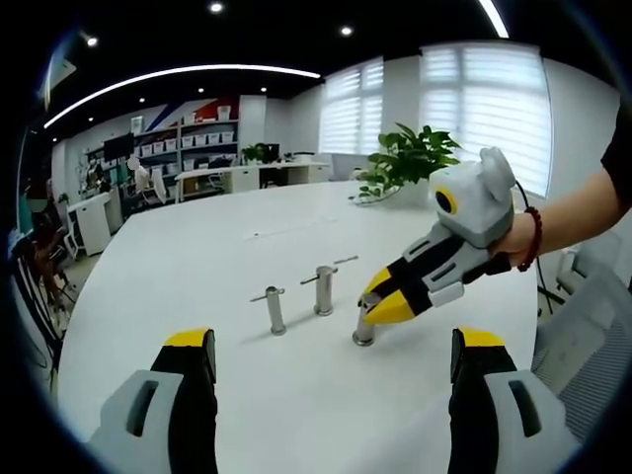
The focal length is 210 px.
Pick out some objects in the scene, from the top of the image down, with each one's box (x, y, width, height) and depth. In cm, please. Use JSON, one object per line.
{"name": "white window blind", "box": [319, 58, 64, 96], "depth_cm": 337.7}
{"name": "white storage box", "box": [217, 106, 14, 15], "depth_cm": 407.2}
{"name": "green potted plant", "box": [358, 123, 102, 83], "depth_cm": 74.6}
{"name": "white storage box", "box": [206, 132, 14, 12], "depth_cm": 417.3}
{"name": "white storage box", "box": [195, 134, 11, 12], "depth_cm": 397.6}
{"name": "white storage box", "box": [165, 138, 12, 13], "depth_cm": 357.3}
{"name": "white desk", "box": [175, 162, 155, 40], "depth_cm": 270.2}

